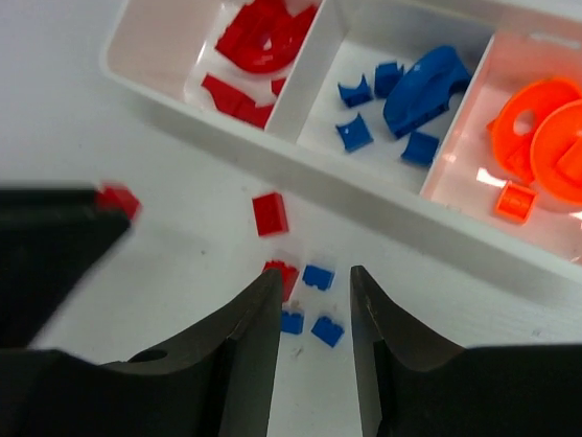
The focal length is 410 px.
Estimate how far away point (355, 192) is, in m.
0.24
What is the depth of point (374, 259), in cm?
23.2
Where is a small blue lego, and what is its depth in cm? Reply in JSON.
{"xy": [354, 133], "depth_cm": 23.0}
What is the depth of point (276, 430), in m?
0.24
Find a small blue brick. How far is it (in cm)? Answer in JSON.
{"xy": [318, 277], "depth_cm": 23.4}
